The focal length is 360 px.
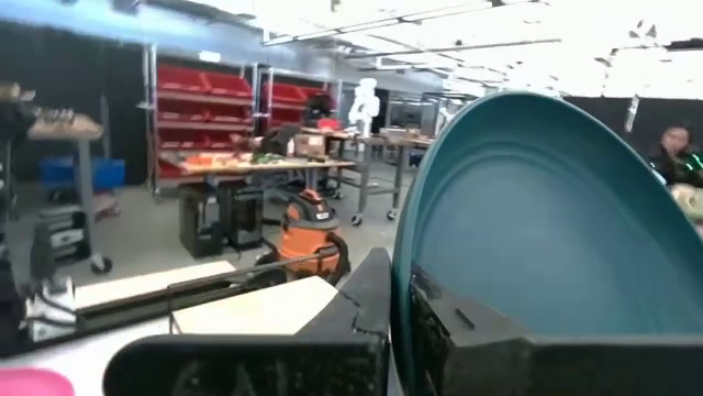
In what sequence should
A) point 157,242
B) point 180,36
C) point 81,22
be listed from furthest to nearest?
1. point 180,36
2. point 81,22
3. point 157,242

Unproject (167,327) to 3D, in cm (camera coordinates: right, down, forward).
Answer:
(-31.1, 21.4, 59.0)

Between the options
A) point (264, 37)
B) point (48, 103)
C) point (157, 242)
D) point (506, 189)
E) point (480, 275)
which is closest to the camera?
point (480, 275)

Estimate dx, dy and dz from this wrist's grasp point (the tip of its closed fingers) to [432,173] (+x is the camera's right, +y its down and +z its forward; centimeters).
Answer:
(2.0, -2.9, 2.9)

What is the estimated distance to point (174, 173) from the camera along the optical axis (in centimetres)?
364.4

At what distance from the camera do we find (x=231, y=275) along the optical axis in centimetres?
73.1

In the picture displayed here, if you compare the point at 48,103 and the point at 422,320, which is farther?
the point at 48,103

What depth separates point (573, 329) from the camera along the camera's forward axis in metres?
0.143

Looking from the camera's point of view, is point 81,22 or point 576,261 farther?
point 81,22

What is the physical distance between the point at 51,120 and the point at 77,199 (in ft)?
2.274

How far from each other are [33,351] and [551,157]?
69.0 cm

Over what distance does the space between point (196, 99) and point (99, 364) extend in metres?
3.747

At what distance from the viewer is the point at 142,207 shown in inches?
141.68

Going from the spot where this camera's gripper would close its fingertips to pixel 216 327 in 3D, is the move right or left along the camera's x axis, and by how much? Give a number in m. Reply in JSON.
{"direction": "left", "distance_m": 0.155}

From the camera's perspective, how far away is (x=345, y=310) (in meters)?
0.067

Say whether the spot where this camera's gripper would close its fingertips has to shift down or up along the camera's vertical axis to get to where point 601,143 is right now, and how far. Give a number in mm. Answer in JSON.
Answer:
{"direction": "up", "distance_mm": 46}

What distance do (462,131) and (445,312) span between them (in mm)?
103

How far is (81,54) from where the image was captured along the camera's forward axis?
3.311m

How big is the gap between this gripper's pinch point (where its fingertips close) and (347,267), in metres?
2.437

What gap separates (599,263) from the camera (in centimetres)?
16.2

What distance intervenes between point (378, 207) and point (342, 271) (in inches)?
78.93

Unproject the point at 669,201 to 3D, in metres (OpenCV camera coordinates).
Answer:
(0.153, 0.001, 0.169)

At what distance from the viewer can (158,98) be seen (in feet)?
11.657

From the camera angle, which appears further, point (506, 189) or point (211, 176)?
point (211, 176)

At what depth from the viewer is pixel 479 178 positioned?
0.157m

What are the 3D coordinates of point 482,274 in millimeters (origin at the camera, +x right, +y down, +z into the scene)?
(51, 29, 140)

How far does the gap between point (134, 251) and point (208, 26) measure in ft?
9.930
